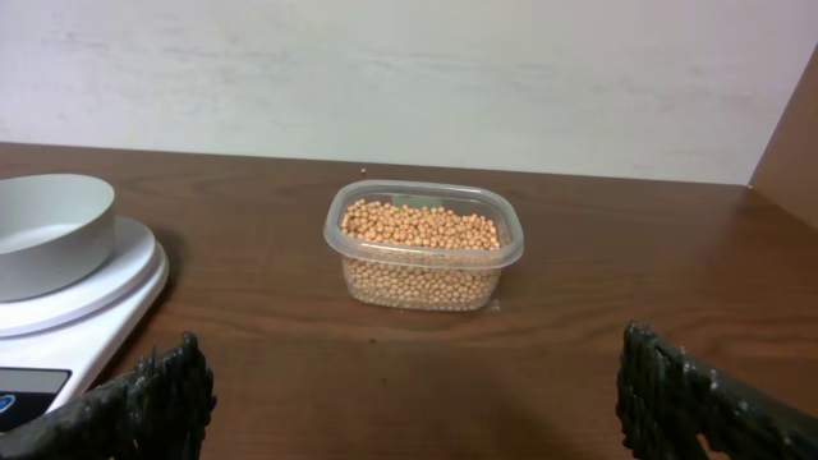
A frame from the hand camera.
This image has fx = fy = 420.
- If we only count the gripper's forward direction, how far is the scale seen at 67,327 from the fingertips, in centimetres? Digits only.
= 15.5
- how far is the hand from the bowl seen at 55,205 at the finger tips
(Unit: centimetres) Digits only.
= 37.7
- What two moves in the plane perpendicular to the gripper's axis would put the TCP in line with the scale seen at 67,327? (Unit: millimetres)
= left 233 / down 108
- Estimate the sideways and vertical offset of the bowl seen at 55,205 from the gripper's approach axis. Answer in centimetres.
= left 28.7 / down 5.1
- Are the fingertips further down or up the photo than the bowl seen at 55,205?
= down
